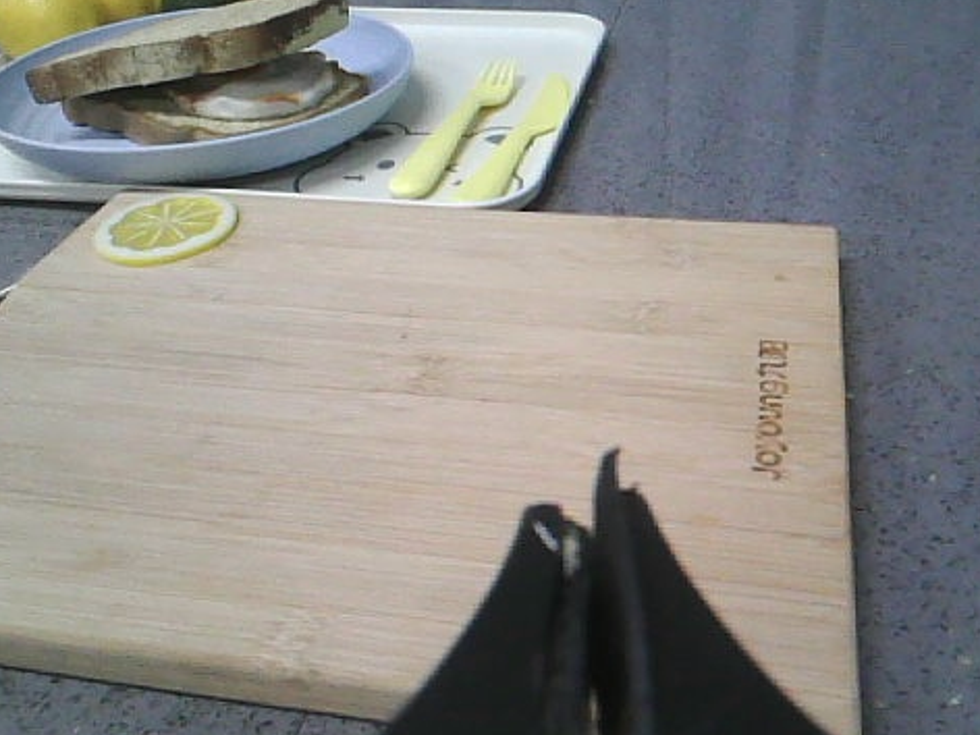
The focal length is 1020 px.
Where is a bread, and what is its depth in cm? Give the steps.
Position in the image: (235, 36)
Opposite edges: (28, 80), (346, 12)
Apparent size = √((346 − 28)² + (80 − 12)²) = 325 px
Real size ≈ 16.2 cm
Depth = focal length × real size ÷ apparent size = 1020 × 16.2 ÷ 325 = 50.8 cm
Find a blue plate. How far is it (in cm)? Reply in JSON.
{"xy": [370, 46], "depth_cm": 61.9}
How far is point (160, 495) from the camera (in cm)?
31.5
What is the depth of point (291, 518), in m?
0.30
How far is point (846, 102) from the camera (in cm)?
57.4
